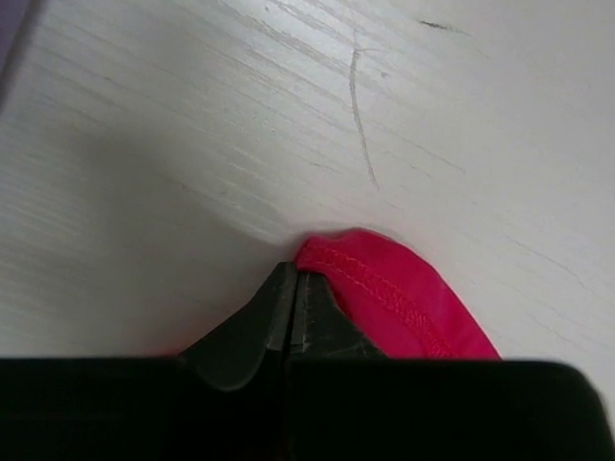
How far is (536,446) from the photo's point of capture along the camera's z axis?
3.1 centimetres

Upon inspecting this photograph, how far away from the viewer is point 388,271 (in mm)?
155

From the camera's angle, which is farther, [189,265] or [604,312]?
[604,312]

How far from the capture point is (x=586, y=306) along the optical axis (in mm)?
187

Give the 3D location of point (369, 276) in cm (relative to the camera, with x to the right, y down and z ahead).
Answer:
(1.9, 1.4, 15.2)

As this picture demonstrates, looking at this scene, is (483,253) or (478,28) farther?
(483,253)

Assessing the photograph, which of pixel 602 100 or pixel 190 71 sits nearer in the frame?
pixel 190 71

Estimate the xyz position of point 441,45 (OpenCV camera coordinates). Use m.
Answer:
(0.037, -0.051, 0.137)

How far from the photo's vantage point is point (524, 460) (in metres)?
0.030

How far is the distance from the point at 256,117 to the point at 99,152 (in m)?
0.041

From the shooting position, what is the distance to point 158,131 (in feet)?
0.423

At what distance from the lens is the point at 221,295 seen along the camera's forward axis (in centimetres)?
15.1

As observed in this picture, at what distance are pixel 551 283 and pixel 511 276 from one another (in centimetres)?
1.8

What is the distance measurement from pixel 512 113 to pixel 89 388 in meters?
0.147

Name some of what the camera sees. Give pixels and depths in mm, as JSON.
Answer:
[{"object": "pink shirt", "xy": [394, 292], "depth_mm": 157}]

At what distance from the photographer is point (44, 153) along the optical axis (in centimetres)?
12.4

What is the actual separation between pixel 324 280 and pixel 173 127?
55 mm

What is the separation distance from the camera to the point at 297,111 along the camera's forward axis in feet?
0.443
